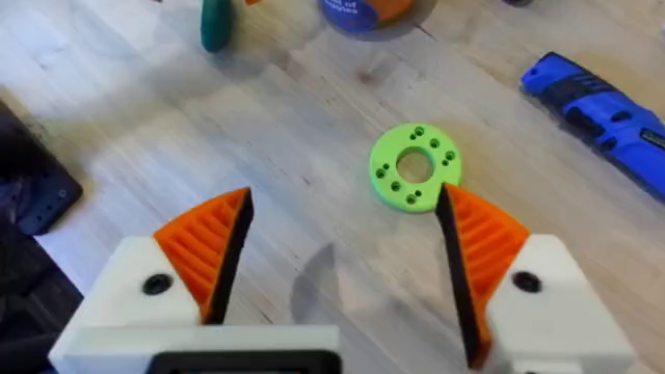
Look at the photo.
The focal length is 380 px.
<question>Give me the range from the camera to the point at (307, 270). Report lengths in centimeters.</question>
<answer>The depth is 37.2 cm.</answer>
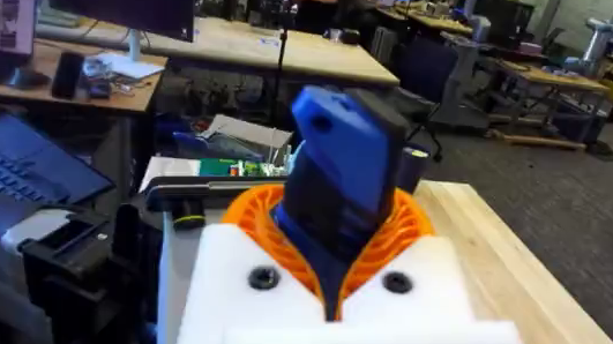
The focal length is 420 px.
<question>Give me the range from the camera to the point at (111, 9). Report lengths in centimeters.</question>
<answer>The depth is 164.0 cm.</answer>
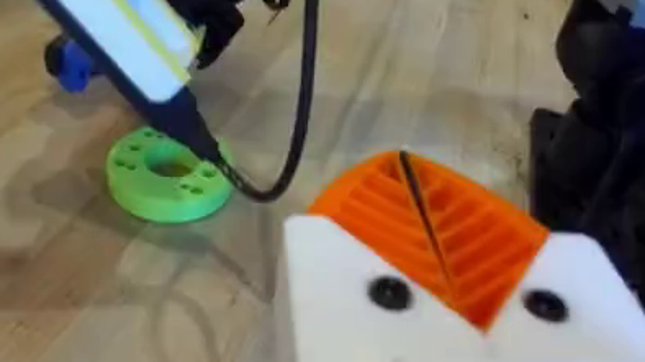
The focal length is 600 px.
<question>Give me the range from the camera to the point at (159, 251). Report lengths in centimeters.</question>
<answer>The depth is 36.5 cm.</answer>
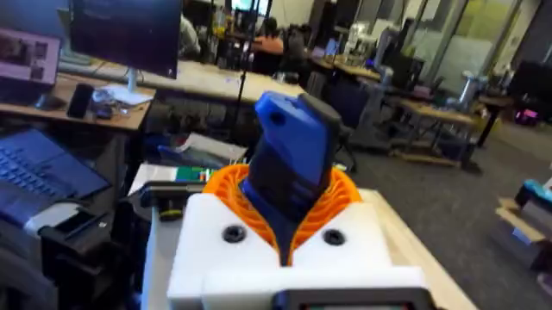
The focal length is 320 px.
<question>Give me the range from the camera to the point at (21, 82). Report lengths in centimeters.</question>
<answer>The depth is 145.1 cm.</answer>
